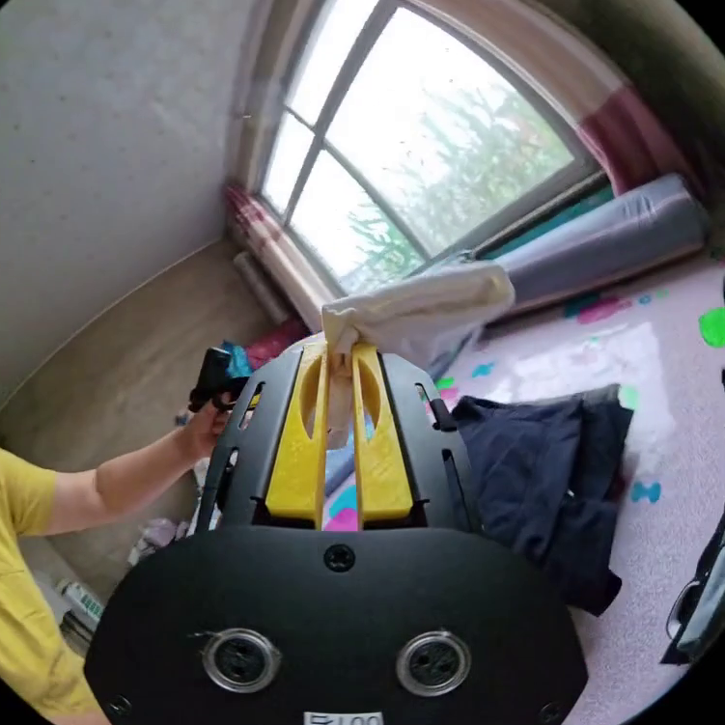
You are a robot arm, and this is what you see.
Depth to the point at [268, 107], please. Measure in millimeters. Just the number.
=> 1586
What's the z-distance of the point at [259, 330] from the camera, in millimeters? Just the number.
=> 3221
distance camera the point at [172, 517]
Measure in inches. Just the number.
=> 95.7
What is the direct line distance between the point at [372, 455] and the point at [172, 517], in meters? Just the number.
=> 3.727
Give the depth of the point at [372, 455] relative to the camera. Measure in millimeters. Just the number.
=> 74
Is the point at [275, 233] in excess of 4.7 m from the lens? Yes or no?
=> No
